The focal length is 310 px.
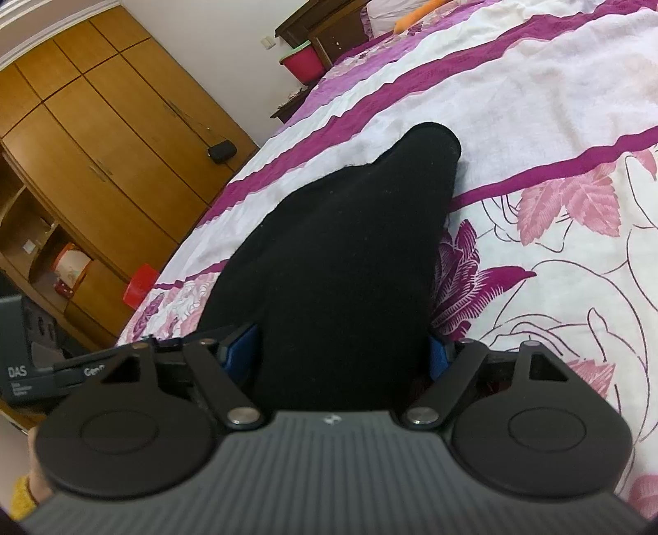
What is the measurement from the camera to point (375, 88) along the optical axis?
0.516 m

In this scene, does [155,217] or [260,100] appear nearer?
[155,217]

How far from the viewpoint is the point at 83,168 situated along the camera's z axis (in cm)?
139.9

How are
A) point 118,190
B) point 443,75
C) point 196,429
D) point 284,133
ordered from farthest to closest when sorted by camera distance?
1. point 118,190
2. point 284,133
3. point 443,75
4. point 196,429

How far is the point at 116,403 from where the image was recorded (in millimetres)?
50

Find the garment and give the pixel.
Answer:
(341,246)

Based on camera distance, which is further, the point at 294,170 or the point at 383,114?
the point at 294,170

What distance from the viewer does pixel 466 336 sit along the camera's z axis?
4.81 inches

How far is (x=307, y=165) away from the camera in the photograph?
399mm

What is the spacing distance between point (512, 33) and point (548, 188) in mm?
321

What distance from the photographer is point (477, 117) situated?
0.664 feet

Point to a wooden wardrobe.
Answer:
[103,144]

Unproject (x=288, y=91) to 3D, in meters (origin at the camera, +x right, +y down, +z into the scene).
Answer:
(-0.342, -1.235, 2.090)

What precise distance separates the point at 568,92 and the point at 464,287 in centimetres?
16.5

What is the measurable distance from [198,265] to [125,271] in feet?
5.019

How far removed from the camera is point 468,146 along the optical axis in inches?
7.60

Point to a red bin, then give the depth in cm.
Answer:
[304,61], 166.3 cm

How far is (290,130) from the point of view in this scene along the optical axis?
0.902 meters

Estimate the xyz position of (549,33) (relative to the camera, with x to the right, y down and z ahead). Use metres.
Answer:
(0.243, -0.248, 0.208)

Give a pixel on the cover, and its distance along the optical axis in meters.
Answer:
[534, 123], 0.159 meters

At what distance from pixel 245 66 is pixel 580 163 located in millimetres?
2488
